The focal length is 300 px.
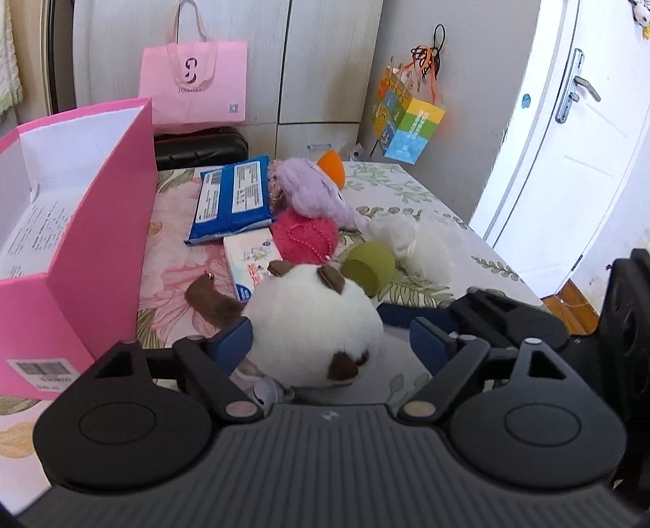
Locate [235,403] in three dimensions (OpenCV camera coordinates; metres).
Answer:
(-0.022, 0.036, 0.062)

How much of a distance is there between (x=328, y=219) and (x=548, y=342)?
195mm

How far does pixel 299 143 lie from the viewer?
109.7cm

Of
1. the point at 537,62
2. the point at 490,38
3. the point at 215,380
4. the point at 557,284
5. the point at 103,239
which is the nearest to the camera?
the point at 215,380

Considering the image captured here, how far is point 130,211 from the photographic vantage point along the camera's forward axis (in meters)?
0.201

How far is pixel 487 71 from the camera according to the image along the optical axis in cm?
56.0

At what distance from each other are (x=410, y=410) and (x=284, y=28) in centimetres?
105.2

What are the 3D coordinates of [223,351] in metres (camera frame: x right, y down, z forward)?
(-0.040, 0.039, 0.108)

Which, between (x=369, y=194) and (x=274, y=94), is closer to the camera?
(x=369, y=194)

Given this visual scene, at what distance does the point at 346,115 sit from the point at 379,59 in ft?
0.856

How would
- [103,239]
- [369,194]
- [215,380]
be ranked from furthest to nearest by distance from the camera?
[369,194] → [103,239] → [215,380]

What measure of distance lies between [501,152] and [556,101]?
9.01 inches

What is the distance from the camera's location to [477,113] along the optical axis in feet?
2.047

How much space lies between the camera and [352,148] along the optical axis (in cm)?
118.7

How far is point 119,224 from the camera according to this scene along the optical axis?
170 millimetres

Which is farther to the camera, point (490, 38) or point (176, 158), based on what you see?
point (176, 158)

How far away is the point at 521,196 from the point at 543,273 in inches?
22.53

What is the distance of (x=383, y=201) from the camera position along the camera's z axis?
37.5cm

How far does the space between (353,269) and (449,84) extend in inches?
28.22

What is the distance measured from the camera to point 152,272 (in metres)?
0.226

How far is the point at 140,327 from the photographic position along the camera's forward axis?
18.4 cm

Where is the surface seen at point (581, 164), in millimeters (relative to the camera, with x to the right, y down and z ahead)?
(804, -273, 680)

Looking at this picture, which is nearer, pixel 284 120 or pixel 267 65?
pixel 267 65
